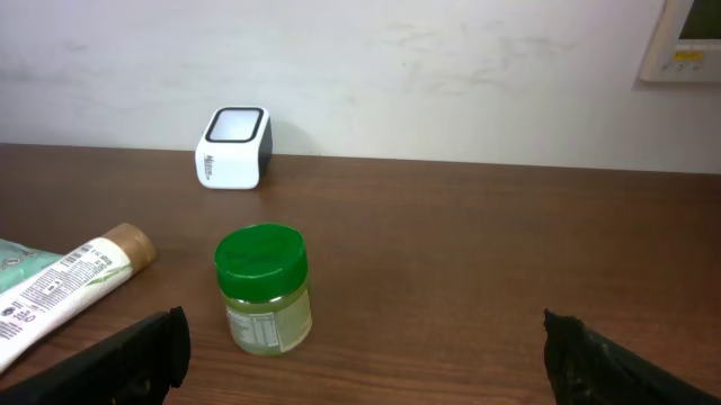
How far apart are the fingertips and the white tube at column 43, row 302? That's about 32 centimetres.
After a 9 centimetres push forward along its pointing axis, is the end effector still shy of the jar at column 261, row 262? Yes.
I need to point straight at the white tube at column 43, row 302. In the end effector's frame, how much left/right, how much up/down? You'd move 25 centimetres left and 12 centimetres down.
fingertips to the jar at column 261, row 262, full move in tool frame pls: It's 7 centimetres left, 7 centimetres down and 14 centimetres forward.
